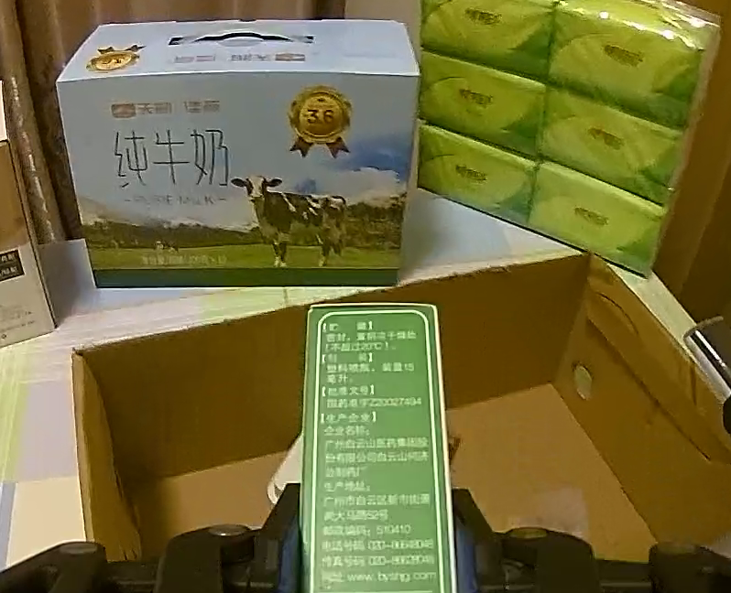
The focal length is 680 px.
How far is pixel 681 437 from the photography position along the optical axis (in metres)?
0.38

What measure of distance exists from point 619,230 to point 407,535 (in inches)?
22.09

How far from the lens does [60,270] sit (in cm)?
59.7

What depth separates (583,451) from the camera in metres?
0.47

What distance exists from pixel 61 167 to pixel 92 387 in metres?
1.18

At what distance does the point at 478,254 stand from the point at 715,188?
433 millimetres

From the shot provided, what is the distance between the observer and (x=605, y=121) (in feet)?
1.86

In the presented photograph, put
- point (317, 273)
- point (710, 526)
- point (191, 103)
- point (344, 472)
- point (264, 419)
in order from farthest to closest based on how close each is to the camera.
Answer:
point (317, 273), point (191, 103), point (264, 419), point (710, 526), point (344, 472)

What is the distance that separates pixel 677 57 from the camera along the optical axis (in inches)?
19.23

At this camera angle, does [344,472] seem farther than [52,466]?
No

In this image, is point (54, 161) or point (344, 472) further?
point (54, 161)

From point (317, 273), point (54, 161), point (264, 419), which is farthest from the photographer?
point (54, 161)

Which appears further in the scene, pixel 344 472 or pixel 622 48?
pixel 622 48

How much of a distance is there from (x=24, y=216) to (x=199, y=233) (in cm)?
14.7

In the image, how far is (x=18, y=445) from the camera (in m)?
0.45

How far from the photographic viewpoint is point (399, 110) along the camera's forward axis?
49.6cm

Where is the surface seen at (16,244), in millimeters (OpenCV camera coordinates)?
(-265, -42, 472)

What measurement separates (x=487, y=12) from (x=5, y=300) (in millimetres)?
474

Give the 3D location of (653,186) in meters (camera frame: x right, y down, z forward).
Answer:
(0.258, -0.102, 0.573)

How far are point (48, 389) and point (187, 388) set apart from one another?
178 millimetres

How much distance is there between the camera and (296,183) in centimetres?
53.1

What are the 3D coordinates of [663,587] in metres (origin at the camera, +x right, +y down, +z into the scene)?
(0.041, 0.040, 0.082)

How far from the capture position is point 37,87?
1.25 m
